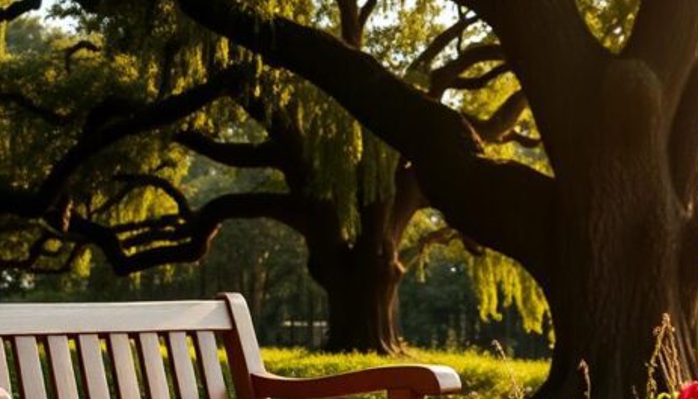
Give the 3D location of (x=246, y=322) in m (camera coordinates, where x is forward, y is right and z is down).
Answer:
(4.10, -0.31, 0.37)

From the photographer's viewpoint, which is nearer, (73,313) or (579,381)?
(73,313)

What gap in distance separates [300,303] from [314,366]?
33911 mm

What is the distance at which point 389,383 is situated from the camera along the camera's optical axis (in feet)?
12.2

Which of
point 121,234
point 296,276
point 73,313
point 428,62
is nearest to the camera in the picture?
point 73,313

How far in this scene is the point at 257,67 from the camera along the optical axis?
13.3 meters

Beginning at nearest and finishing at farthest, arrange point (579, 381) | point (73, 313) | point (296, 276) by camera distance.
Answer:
point (73, 313) → point (579, 381) → point (296, 276)

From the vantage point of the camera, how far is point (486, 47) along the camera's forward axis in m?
17.1

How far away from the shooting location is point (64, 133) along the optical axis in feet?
64.7

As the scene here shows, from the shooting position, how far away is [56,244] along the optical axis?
27.3 m

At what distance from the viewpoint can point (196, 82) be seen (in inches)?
565

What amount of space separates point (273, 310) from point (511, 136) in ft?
103

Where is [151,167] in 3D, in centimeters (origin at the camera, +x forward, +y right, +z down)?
(2010, -292, -47)

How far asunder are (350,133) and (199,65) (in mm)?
1945

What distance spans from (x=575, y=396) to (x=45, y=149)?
12.0 m

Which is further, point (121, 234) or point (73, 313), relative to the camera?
point (121, 234)

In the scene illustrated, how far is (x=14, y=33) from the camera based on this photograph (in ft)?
138

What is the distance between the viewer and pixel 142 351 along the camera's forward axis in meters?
3.71

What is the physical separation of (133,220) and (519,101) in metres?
6.73

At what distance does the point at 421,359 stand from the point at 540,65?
7.16 metres

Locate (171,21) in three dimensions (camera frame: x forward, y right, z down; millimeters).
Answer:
(11548, -1509, -1514)

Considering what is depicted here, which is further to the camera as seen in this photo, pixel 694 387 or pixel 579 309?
pixel 579 309

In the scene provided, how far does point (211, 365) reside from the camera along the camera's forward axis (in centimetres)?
396
